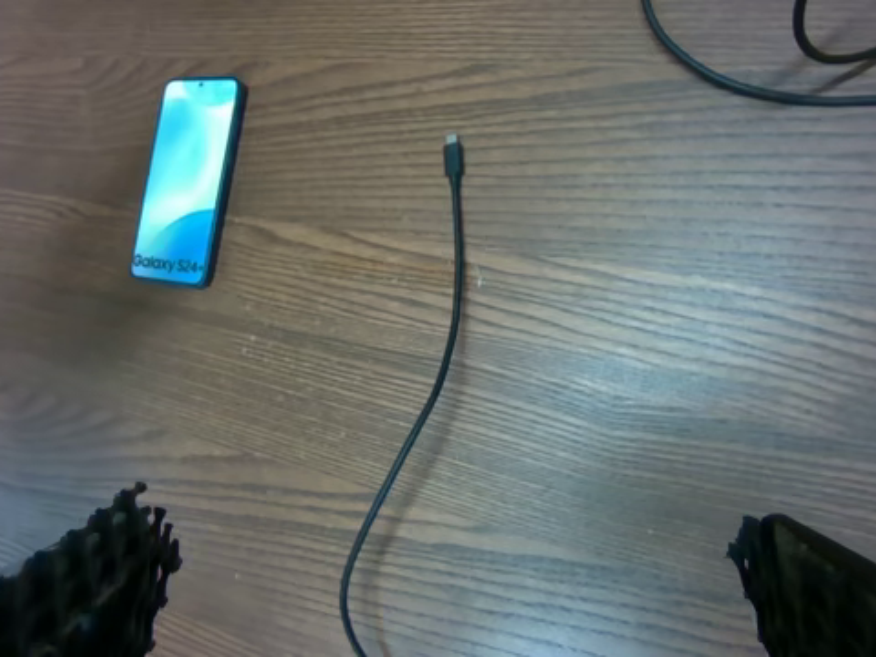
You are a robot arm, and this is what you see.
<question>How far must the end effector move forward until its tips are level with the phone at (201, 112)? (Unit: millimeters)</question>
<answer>roughly 397 mm</answer>
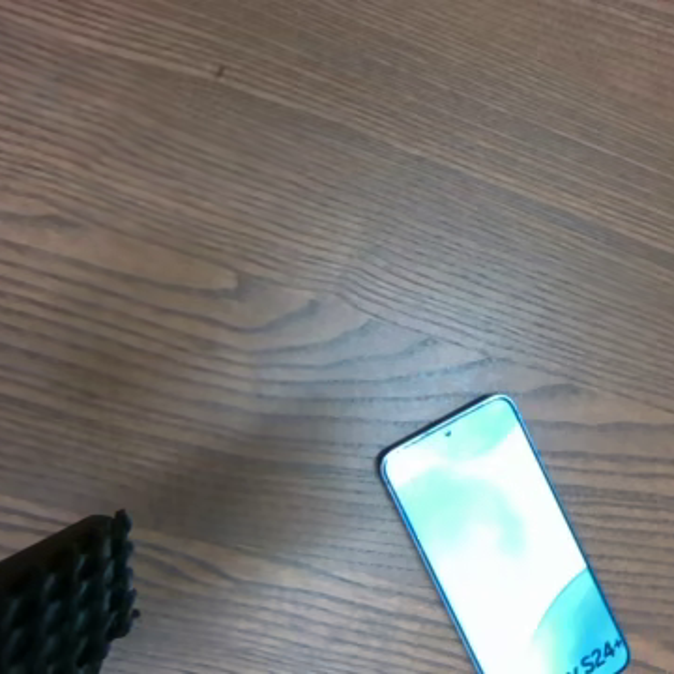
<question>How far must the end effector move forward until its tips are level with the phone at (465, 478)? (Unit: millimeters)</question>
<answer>roughly 166 mm</answer>
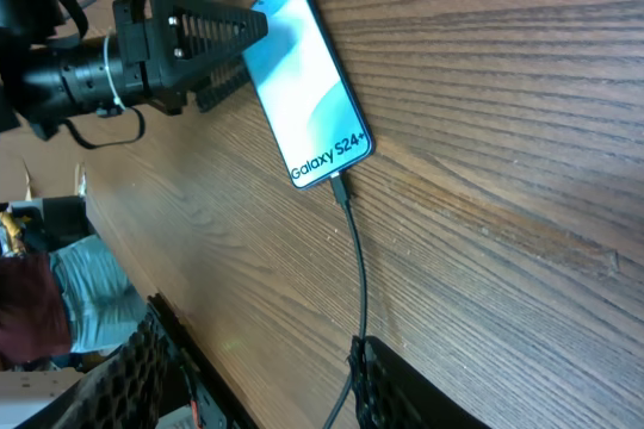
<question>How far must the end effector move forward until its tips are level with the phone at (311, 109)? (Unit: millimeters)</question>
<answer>roughly 237 mm</answer>
